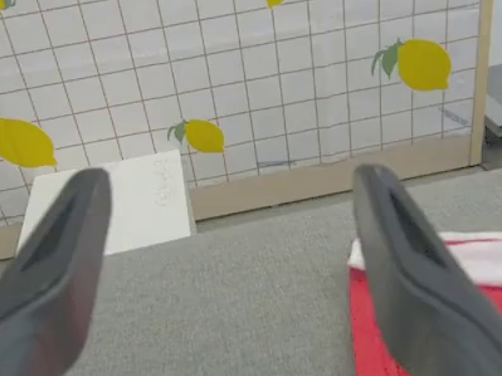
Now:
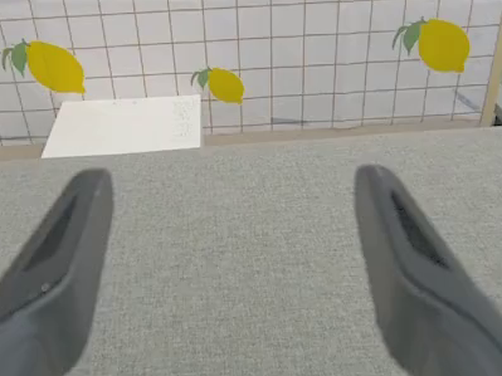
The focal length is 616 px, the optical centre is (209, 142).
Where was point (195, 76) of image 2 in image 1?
[171, 130]
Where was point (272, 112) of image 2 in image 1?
[257, 156]
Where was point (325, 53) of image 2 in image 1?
[303, 89]
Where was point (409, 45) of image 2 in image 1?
[389, 69]
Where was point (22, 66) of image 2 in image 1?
out of view
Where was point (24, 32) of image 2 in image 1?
out of view
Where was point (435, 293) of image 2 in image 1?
on the gripper
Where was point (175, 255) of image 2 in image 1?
out of view
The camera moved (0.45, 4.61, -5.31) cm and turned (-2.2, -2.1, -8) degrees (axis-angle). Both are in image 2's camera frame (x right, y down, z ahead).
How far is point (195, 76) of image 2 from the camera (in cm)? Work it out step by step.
Same point in image 1: (171, 130)
Lens distortion: small
Corrected for the turn = (171, 130) rotated by (2.2, 2.1, 8) degrees = (197, 103)
Shift in y = 103 − 76 = 27 px
Pixels from centre = 103 − 142 = -39 px
Depth = (focal length × move down − pixels from centre × move ahead) / shift = (616 × 4.61 − (-39) × (-5.31)) / 27 = (2839.76 − 207.09) / 27 = 2632.67 / 27 = 97.5 cm
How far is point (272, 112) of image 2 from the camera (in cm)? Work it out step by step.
Same point in image 1: (257, 156)
Lens distortion: small
Corrected for the turn = (257, 156) rotated by (2.2, 2.1, 8) degrees = (279, 141)
Shift in y = 141 − 112 = 29 px
Pixels from centre = 141 − 142 = -1 px
Depth = (focal length × move down − pixels from centre × move ahead) / shift = (616 × 4.61 − (-1) × (-5.31)) / 29 = (2839.76 − 5.31) / 29 = 2834.45 / 29 = 97.7 cm
